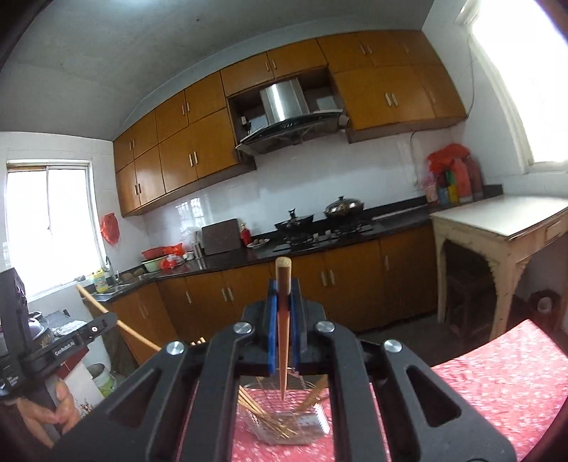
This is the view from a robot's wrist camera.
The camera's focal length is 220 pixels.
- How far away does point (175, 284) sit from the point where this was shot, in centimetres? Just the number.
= 167.3
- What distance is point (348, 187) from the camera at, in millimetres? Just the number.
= 1814
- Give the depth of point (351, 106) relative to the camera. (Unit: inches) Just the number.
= 53.5
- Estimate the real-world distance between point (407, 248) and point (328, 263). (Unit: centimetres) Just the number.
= 54.3
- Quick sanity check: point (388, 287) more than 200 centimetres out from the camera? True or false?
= False
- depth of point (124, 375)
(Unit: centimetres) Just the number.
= 128.6
